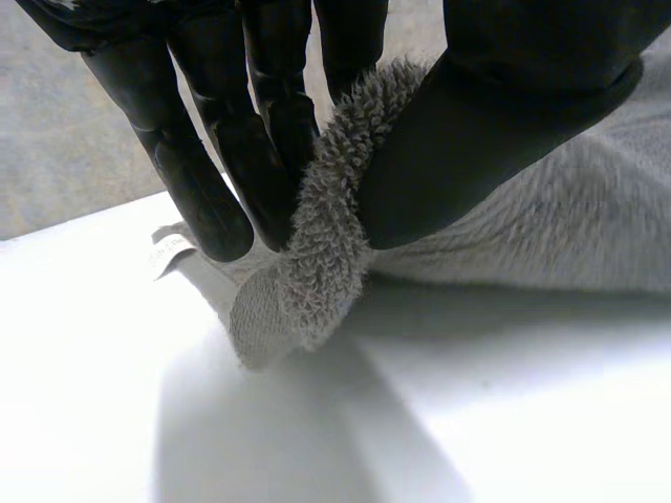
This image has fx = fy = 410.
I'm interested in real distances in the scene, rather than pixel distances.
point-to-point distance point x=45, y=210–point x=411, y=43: 0.623 metres
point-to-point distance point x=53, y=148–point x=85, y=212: 0.095 metres
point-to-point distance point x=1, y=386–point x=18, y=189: 0.436 metres
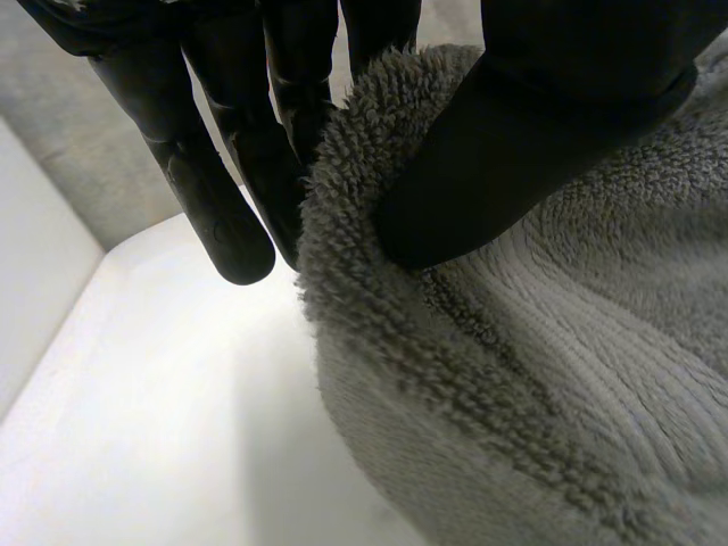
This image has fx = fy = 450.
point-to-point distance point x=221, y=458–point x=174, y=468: 0.029 metres
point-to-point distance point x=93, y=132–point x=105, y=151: 0.027 metres
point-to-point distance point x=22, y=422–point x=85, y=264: 0.286 metres
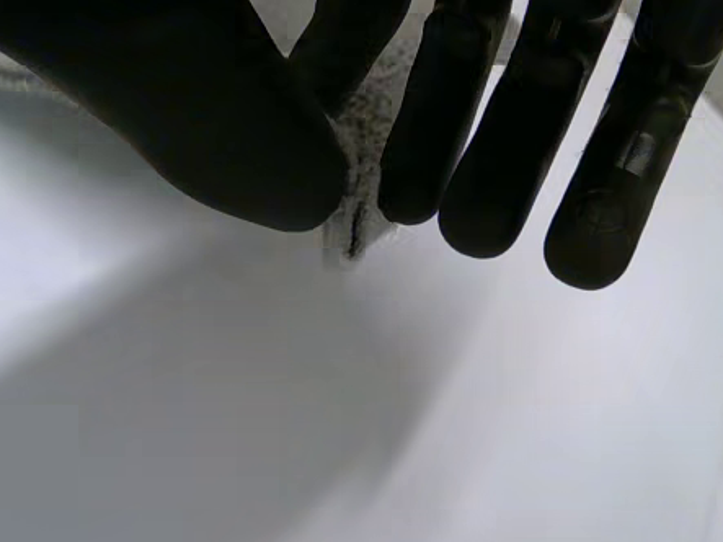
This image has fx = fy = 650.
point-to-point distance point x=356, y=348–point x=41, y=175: 0.111 metres
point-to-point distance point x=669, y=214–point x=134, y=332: 0.348 metres
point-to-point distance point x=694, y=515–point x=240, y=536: 0.203 metres
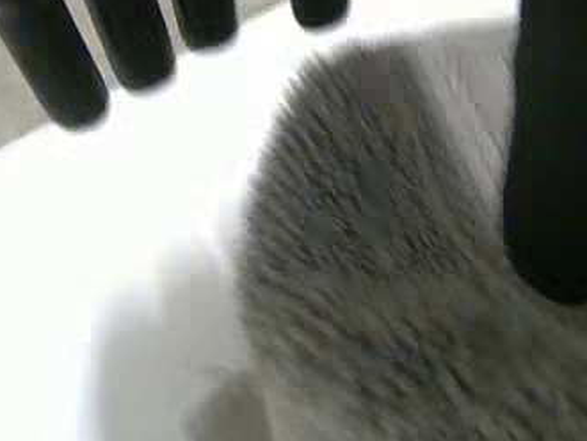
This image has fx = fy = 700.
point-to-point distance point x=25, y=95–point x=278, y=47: 0.208 metres
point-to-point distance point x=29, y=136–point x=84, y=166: 0.155 metres
